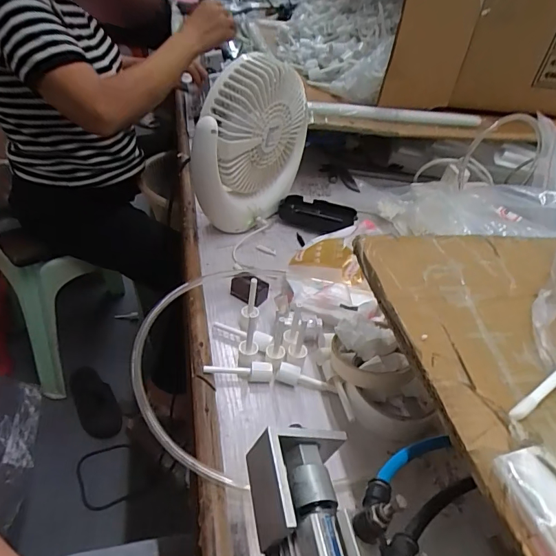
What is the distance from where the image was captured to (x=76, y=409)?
3.699 ft

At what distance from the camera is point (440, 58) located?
2.246ft

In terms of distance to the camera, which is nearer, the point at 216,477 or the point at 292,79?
the point at 216,477

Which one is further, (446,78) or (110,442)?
(110,442)

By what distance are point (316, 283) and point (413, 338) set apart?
233 millimetres

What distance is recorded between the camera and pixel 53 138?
792 mm

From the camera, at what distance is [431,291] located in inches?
12.84

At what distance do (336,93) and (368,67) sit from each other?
7.4 centimetres

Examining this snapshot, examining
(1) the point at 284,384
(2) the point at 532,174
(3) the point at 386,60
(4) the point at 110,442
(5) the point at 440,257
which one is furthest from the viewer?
(4) the point at 110,442

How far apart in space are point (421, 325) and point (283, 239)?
0.34 meters

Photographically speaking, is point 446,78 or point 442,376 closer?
point 442,376

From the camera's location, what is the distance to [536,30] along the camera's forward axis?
70.0 cm

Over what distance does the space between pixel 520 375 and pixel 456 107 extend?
63.6 centimetres

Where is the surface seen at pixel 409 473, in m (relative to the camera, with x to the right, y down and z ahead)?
(0.113, 0.167, 0.370)

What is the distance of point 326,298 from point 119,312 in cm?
112.6

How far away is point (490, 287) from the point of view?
13.34 inches

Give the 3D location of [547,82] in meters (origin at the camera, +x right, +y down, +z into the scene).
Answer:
(0.471, -0.341, 0.753)

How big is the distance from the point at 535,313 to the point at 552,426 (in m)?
0.09

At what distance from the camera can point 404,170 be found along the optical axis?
84.0cm

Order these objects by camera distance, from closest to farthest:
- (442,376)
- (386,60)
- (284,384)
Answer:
(442,376), (284,384), (386,60)

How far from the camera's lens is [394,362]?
16.41 inches

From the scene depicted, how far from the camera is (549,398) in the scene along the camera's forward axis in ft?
0.83

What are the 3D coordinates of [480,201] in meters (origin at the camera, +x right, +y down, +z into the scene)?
(0.276, -0.103, 0.586)
